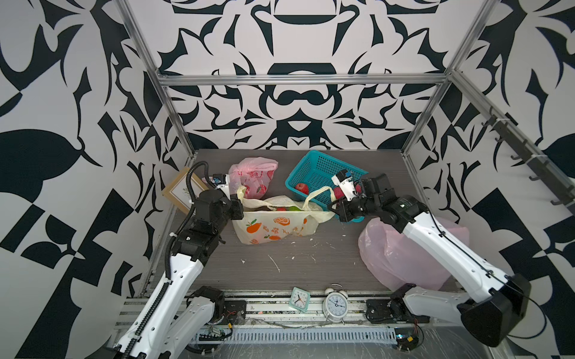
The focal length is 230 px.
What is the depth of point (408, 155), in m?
1.27
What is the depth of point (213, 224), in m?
0.55
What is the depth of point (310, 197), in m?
0.72
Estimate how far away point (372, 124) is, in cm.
115.7
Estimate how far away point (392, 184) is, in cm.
112.3
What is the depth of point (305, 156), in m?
1.07
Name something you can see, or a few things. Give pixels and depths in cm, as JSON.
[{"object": "smooth red apple with stem", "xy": [300, 187], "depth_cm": 100.9}]
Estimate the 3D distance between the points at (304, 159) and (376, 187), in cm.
51.6
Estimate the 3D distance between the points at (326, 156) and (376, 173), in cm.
49.6
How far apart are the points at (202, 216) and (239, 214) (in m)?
0.14
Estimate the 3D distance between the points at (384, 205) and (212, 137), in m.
0.94
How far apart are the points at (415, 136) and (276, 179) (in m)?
0.75
